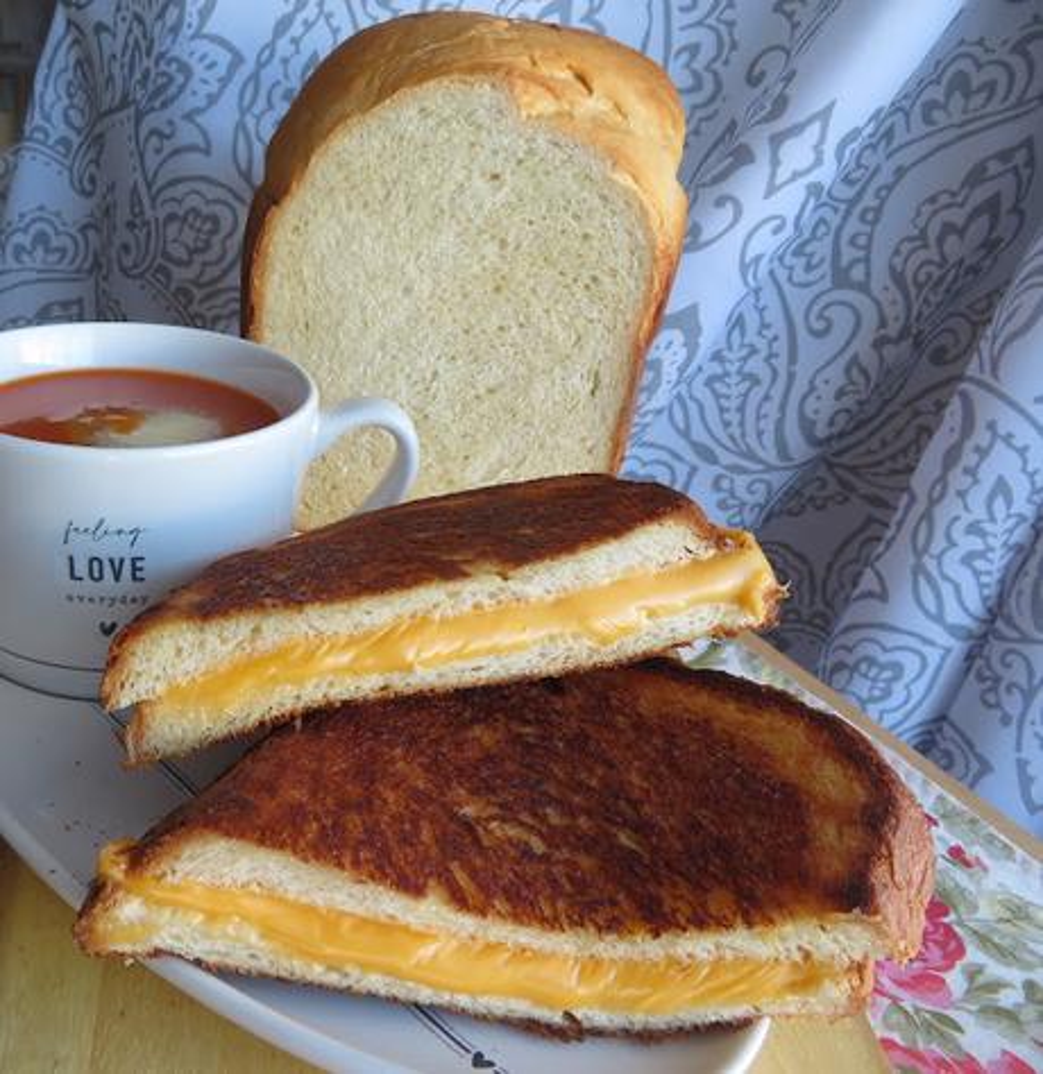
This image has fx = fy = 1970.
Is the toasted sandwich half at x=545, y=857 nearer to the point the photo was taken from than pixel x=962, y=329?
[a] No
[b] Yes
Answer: [b]
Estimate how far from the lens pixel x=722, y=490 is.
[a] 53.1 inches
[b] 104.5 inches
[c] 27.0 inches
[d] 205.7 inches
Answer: [c]
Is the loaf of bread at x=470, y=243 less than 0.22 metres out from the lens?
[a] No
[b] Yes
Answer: [a]
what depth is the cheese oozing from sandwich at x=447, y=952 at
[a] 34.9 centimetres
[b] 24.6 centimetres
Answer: [a]
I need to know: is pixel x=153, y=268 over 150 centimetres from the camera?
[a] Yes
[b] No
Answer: [b]
